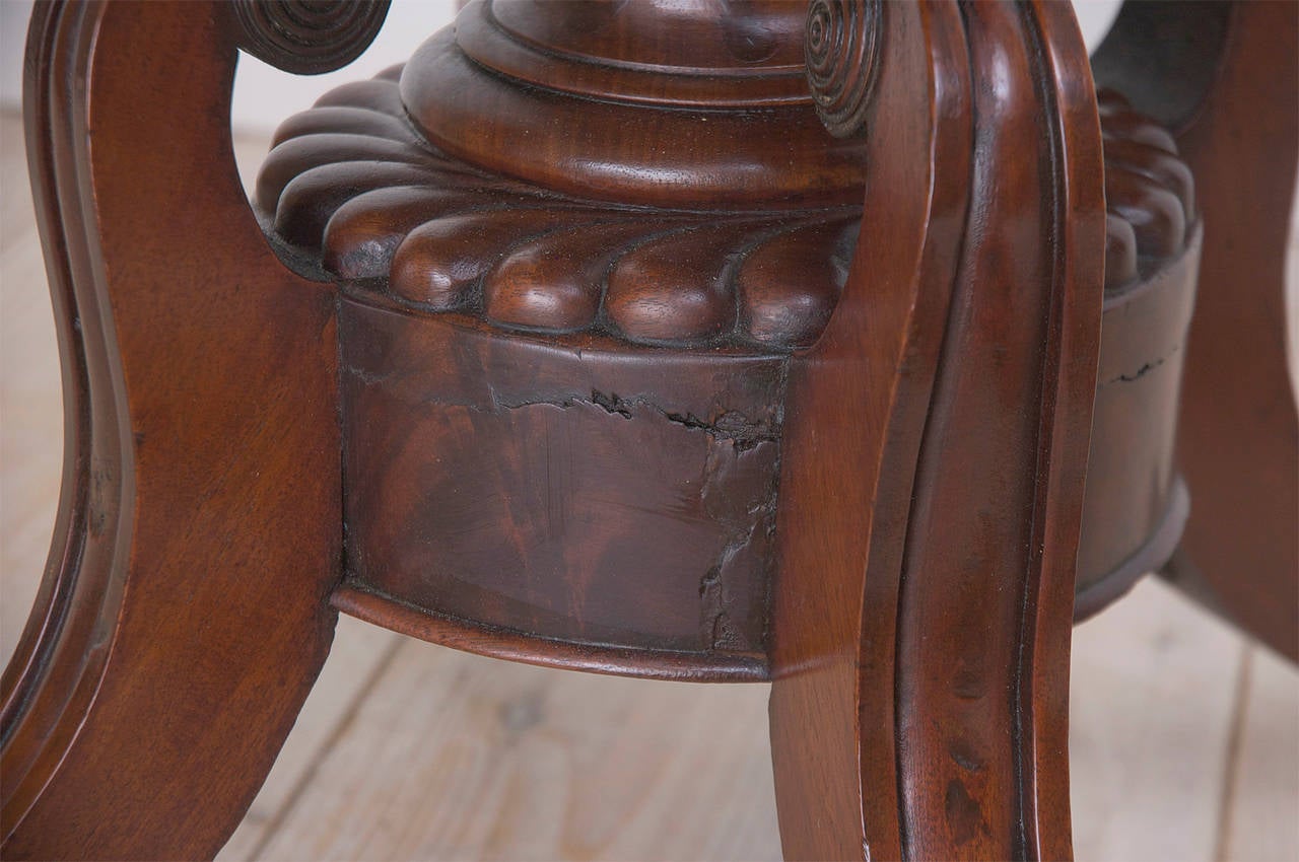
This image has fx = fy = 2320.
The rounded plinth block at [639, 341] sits 0.66m from the camera.
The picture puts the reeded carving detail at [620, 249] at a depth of 0.68m.
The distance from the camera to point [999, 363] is 0.61m.
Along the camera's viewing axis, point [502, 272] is 0.67m out.
